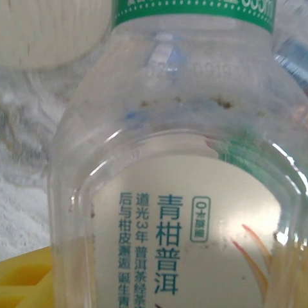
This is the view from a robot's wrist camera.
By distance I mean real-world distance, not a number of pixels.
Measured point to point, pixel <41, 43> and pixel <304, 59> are 34.6 centimetres apart.
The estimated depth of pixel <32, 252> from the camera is 7.7 centimetres.
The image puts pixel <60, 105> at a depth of 32.0 centimetres.
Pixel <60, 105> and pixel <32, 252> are 27.1 centimetres apart.
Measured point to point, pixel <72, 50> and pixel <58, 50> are 1.9 centimetres apart.
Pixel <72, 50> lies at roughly 31.1 centimetres from the camera.
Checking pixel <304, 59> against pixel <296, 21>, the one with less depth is pixel <304, 59>.
